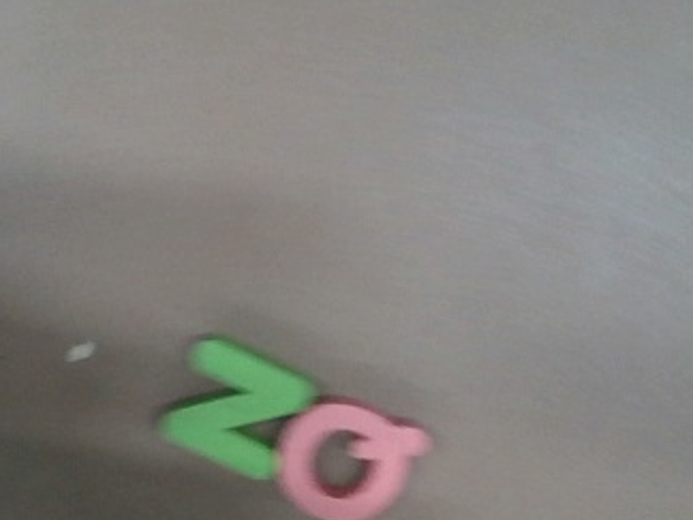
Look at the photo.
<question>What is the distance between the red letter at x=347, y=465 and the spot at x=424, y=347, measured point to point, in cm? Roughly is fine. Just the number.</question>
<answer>4</answer>
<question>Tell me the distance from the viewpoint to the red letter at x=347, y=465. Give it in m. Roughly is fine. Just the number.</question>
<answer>0.22</answer>
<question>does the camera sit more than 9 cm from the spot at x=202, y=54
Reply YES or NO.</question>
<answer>YES</answer>
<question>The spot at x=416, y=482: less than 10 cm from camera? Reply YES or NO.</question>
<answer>NO</answer>
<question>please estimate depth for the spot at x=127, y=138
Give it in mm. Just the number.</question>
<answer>209</answer>
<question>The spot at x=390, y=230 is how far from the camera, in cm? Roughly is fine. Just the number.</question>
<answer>21</answer>
